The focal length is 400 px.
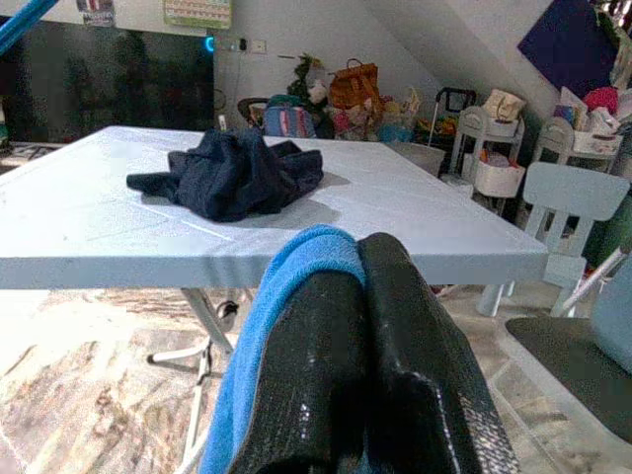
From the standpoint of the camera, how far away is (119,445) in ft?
3.21

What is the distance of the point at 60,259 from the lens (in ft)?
1.28

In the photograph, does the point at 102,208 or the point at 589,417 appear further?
the point at 589,417

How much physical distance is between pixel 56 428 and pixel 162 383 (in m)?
0.26

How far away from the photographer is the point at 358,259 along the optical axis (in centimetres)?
8.1

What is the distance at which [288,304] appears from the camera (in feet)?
0.22

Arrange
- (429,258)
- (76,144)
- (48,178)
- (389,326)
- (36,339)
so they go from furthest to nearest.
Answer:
1. (36,339)
2. (76,144)
3. (48,178)
4. (429,258)
5. (389,326)

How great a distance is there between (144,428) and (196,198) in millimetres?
817

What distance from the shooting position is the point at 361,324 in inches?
2.52

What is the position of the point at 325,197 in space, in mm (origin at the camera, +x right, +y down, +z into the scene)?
(15, -55, 629)

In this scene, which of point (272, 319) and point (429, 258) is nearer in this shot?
point (272, 319)

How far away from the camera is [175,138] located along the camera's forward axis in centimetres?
96.0

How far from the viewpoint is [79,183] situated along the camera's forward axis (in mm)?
601

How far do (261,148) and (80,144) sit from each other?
56.2cm

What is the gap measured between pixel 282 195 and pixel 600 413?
26.08 inches

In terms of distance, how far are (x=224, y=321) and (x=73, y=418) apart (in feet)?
1.94

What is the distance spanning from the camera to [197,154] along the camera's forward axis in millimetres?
516

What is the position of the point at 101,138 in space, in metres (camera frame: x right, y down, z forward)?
(-0.486, -0.211, 0.902)

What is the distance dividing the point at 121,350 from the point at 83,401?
0.21m

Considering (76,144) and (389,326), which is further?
(76,144)

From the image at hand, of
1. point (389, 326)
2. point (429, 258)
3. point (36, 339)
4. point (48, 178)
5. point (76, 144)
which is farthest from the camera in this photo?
point (36, 339)

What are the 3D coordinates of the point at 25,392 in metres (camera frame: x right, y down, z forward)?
(-0.801, 0.444, 1.101)

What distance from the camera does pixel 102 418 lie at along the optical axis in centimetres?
104.4
